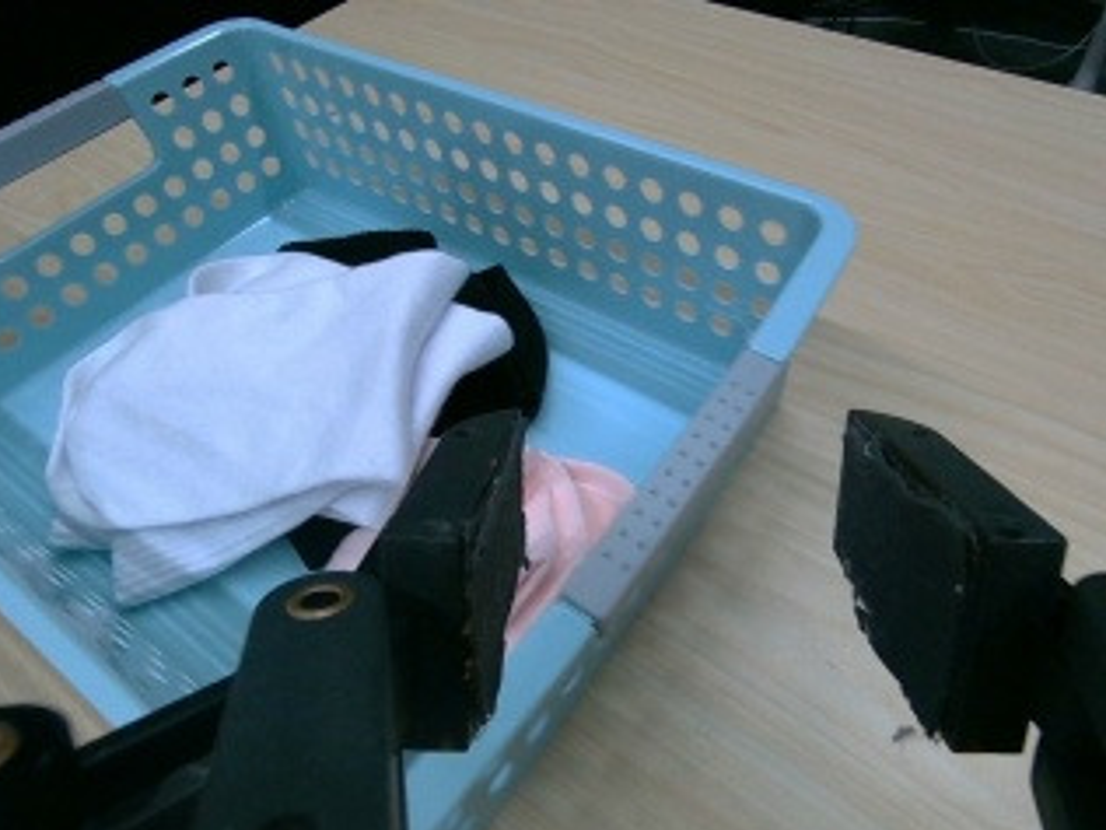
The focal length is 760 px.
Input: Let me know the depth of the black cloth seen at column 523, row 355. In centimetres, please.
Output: about 27.8 cm
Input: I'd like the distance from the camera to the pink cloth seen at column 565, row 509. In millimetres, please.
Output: about 236 mm
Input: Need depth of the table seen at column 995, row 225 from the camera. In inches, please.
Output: about 13.3 in
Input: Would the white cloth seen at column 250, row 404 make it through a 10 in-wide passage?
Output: yes
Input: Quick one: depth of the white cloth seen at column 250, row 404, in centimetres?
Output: about 24.4 cm
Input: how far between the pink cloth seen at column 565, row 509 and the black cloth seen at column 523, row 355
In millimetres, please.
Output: about 69 mm
